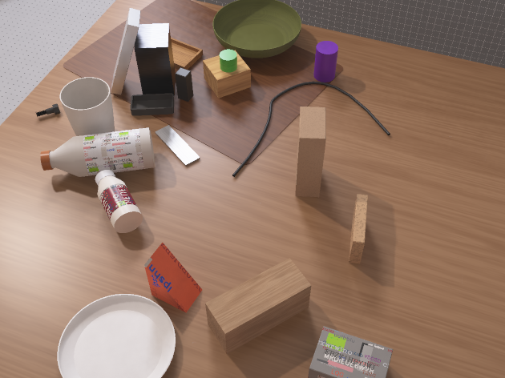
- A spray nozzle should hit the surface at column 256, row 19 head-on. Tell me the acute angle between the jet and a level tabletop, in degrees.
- about 60°
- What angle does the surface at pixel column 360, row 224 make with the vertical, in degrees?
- about 90°
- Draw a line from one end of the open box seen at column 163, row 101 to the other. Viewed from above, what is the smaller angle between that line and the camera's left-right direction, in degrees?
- about 3°
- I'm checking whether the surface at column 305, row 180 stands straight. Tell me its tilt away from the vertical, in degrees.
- about 0°
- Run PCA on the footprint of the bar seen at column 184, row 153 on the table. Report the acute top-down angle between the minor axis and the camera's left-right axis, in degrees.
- about 37°
